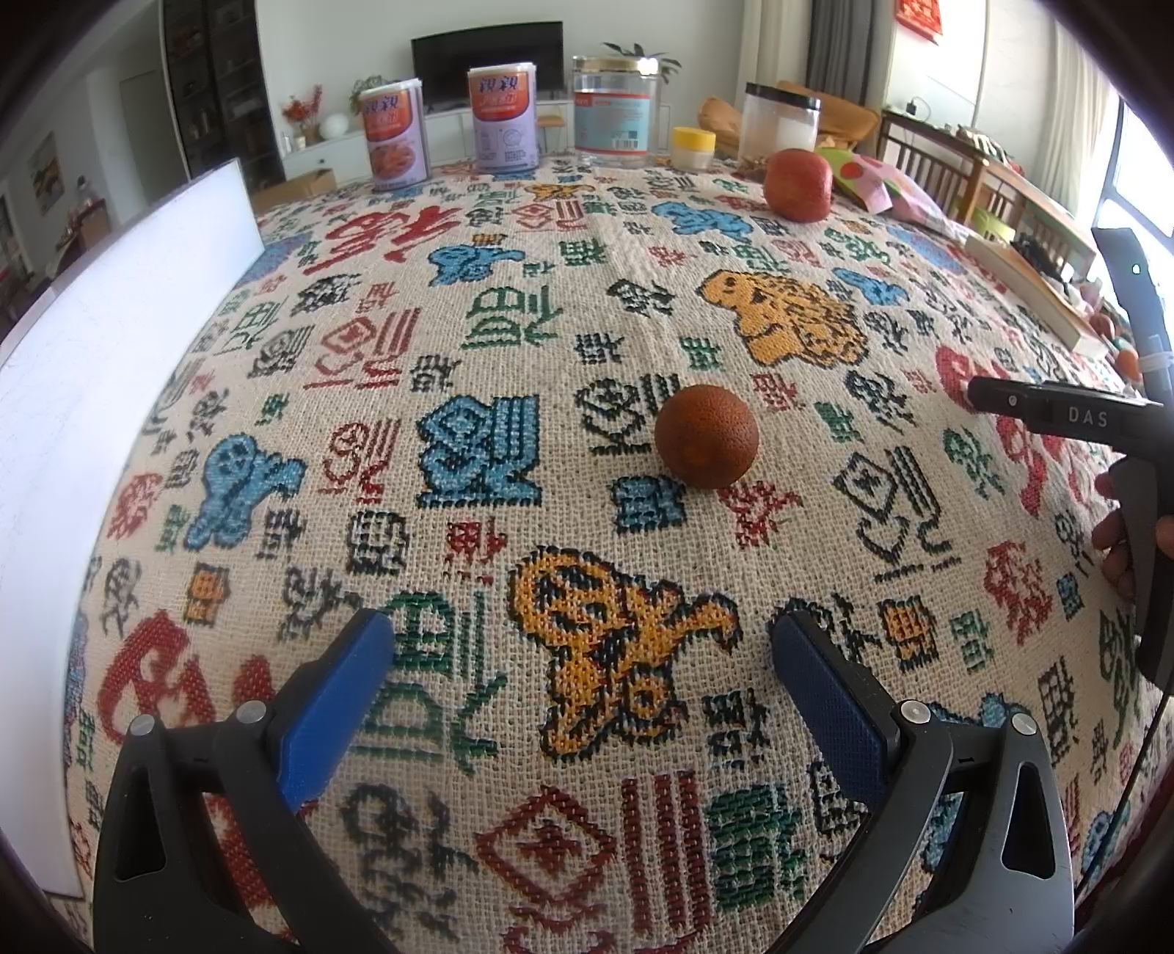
grip width for the small brownish orange at (x=706, y=435) (cm) = 3.1
the frosted jar at (x=780, y=122) distance from lens (cm) = 32.6
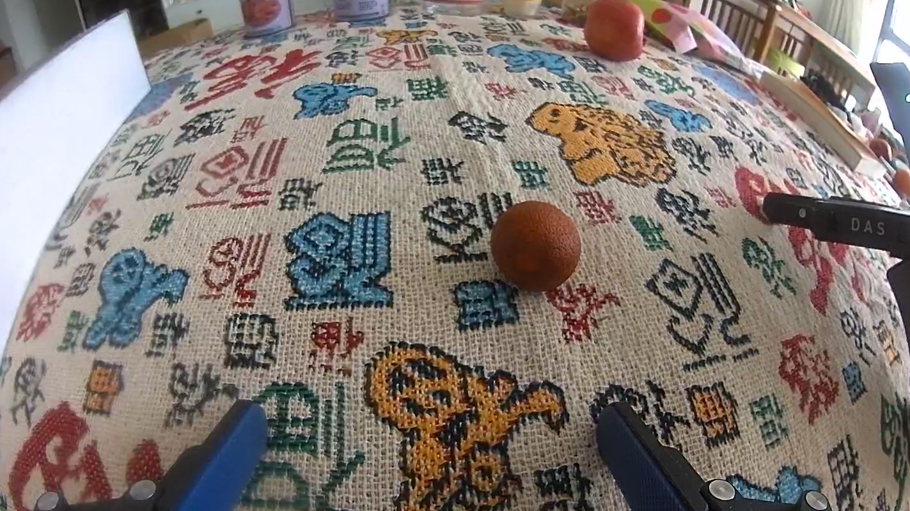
grip width for the small round orange at (x=536, y=246) (cm) = 3.1
the woven tablecloth at (x=371, y=177) distance from lens (cm) = 18.1
